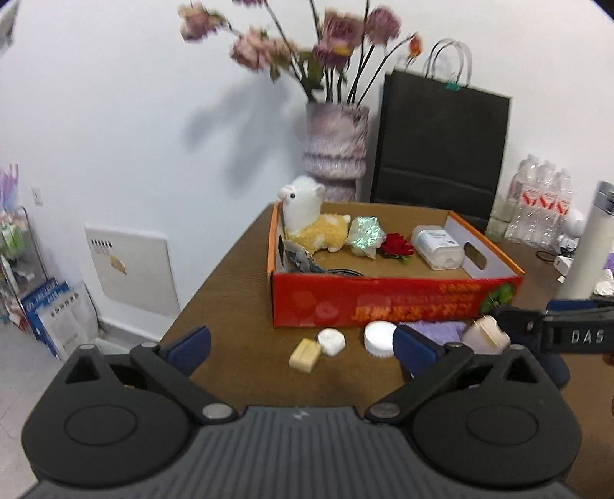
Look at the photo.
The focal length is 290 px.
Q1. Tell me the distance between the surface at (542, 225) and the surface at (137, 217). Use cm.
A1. 118.2

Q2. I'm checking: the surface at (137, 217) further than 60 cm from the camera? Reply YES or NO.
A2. YES.

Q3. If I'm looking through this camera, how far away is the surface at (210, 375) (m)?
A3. 0.246

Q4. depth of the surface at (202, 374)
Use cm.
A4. 24.5

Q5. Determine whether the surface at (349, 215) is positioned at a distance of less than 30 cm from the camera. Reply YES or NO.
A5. NO.

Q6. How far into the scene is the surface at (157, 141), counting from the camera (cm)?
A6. 67.9

